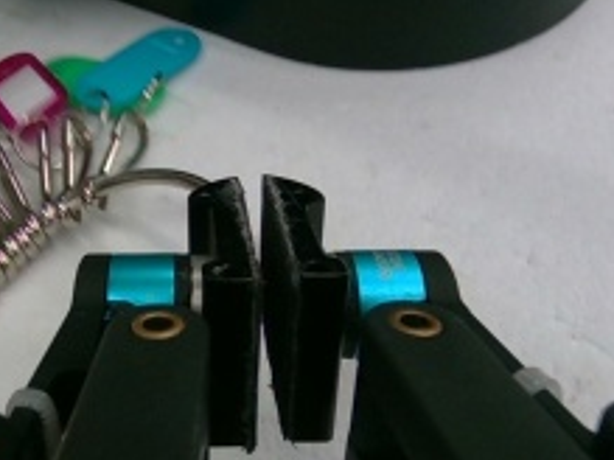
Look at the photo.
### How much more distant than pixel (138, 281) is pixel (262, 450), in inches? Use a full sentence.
Pixel (262, 450) is farther from the camera than pixel (138, 281) by 1.5 inches.

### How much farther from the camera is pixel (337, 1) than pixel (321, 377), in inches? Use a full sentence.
From the camera, pixel (337, 1) is more distant than pixel (321, 377) by 3.5 inches.

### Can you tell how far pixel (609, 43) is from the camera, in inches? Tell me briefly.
In camera coordinates, pixel (609, 43) has a depth of 7.8 inches.

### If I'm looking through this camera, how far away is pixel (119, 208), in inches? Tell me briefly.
The camera's distance to pixel (119, 208) comes out to 6.4 inches.

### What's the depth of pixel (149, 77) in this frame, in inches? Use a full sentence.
From the viewpoint of this photo, pixel (149, 77) is 7.3 inches away.

